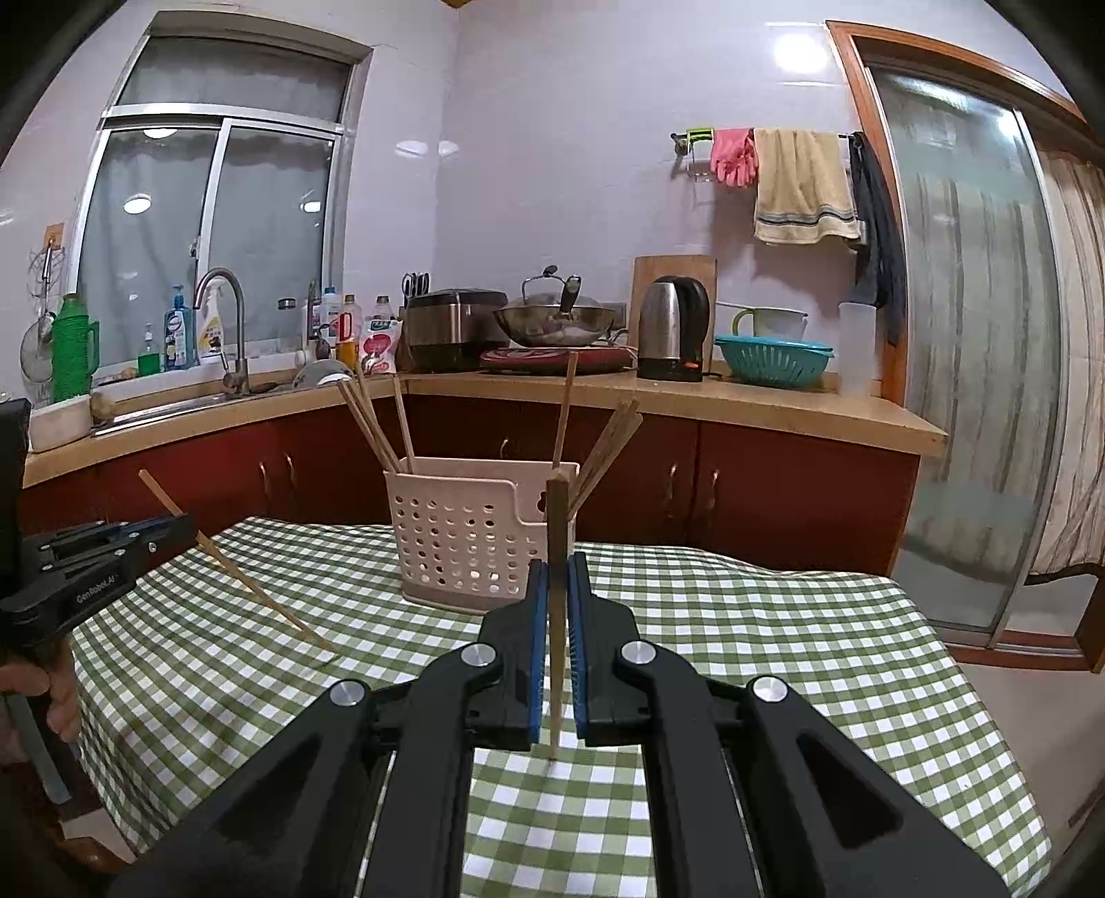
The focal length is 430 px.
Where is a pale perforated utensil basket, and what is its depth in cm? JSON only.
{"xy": [466, 519], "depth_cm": 38.1}
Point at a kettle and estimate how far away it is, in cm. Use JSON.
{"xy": [677, 304], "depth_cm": 82.4}
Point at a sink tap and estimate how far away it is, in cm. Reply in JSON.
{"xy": [235, 381], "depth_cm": 95.7}
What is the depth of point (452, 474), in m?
0.433
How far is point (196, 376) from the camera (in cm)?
94.4
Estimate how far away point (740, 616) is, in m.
0.391
